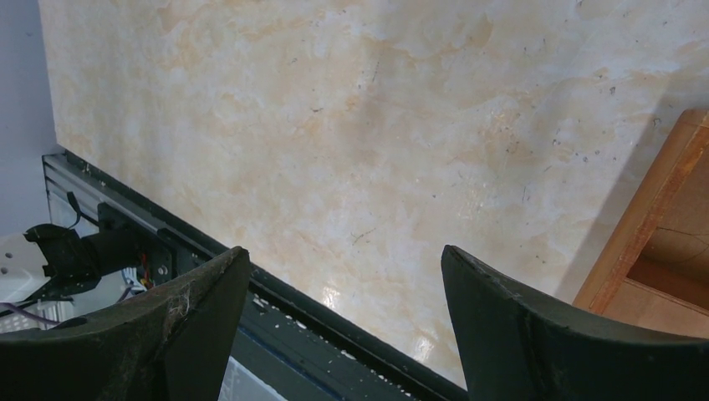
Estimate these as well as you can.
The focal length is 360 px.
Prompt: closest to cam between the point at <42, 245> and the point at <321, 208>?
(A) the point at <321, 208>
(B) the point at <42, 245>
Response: (A) the point at <321, 208>

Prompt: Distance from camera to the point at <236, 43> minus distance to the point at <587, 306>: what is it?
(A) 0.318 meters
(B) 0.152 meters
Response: (B) 0.152 meters

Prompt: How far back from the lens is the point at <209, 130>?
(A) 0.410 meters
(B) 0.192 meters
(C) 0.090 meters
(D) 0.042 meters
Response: (A) 0.410 meters

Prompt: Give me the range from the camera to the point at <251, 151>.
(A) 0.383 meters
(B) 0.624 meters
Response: (A) 0.383 meters

